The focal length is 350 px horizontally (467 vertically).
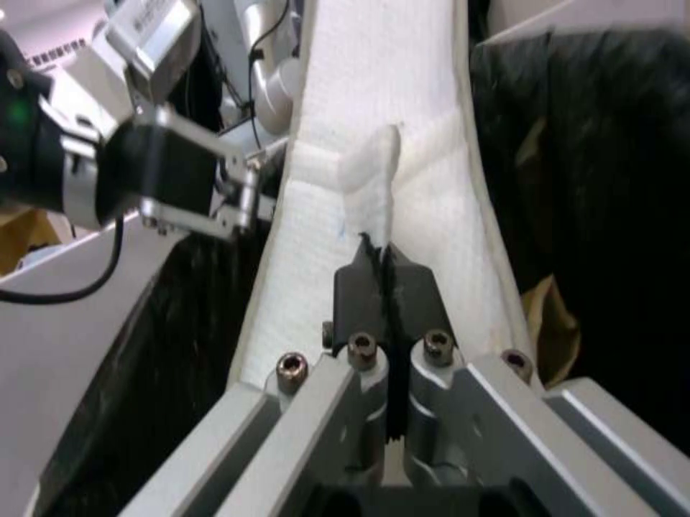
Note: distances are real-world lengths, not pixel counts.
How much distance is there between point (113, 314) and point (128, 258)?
6.9 centimetres

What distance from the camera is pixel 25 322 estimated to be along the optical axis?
1.496 ft

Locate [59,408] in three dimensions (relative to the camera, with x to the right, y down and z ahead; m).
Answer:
(-0.409, 0.163, 0.492)

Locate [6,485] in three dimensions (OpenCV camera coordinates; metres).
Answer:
(-0.477, 0.241, 0.489)

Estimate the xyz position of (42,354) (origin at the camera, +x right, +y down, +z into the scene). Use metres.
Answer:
(-0.413, 0.100, 0.470)

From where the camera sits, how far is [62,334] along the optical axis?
473 mm

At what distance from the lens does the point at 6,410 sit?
467mm

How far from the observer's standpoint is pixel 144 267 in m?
0.483

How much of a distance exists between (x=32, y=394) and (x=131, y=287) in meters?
0.170

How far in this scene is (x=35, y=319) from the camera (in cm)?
45.8

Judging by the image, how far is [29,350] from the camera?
18.26 inches

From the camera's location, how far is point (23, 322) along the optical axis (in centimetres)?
45.5

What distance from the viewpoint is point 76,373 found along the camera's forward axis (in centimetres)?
48.9

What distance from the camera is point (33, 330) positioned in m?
0.460
